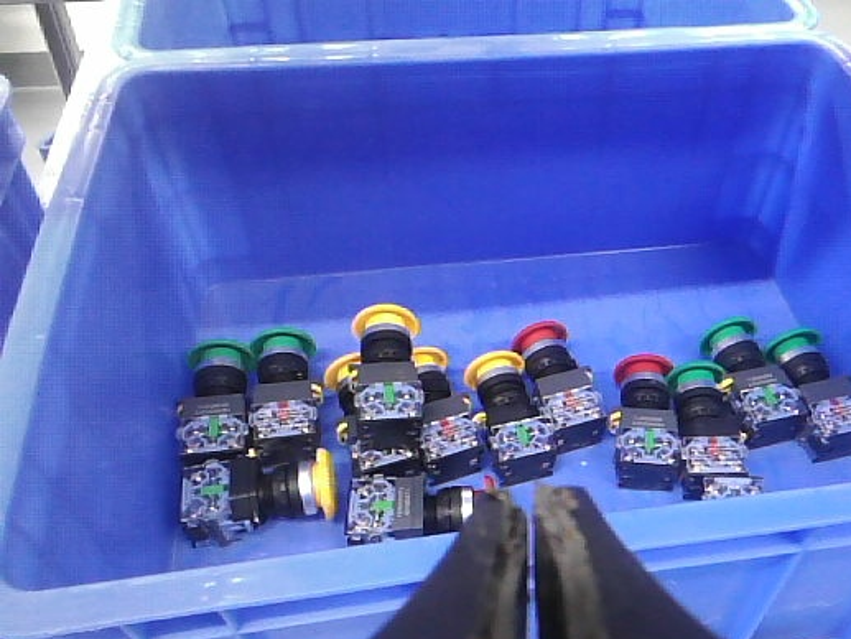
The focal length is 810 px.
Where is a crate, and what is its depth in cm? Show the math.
Location: (155, 25)
Edges: (119, 27), (792, 27)
Apparent size = 792 - 119 = 673 px
True size: about 39.6 cm
Depth = focal length * true size / apparent size = 810 * 39.6 / 673 = 47.7 cm
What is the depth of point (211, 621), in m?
0.26
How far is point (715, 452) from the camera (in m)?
0.45
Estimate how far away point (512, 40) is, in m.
0.47
